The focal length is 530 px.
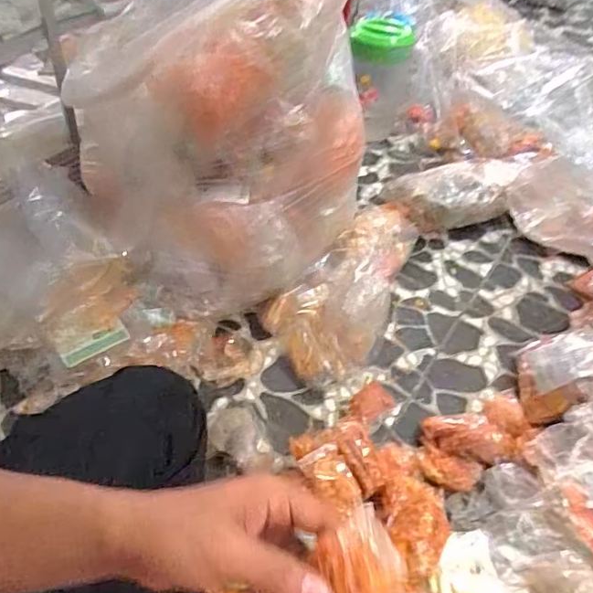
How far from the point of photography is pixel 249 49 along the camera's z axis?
61.6cm

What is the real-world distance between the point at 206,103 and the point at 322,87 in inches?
6.79

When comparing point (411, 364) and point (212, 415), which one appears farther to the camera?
point (411, 364)

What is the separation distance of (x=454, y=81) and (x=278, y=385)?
3.002 feet

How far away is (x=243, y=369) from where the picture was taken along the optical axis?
824 millimetres

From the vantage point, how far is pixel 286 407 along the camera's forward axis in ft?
2.65

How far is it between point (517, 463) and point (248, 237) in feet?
1.57

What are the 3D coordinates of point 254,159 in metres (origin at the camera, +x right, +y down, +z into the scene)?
(-0.058, -0.188, 0.710)

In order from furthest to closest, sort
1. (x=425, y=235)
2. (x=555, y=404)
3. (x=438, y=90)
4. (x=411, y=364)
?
1. (x=438, y=90)
2. (x=425, y=235)
3. (x=411, y=364)
4. (x=555, y=404)

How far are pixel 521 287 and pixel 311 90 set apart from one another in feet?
1.94

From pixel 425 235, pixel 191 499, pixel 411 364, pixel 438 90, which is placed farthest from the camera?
pixel 438 90

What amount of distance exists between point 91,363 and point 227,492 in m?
0.48

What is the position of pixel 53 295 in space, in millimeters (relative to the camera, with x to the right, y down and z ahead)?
(-345, -2, 740)

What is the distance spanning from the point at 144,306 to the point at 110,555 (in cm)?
54.2

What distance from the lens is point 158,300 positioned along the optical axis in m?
0.84

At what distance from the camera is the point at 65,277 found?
0.75 m

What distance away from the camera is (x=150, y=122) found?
70.9 centimetres

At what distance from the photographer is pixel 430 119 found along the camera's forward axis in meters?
1.35

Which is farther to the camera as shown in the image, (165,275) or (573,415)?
(165,275)

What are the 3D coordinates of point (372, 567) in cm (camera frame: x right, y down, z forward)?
(4.1, 14.7, 30.4)

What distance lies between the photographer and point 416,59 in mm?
1261

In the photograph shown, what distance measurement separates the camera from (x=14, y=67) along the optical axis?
3.611 feet
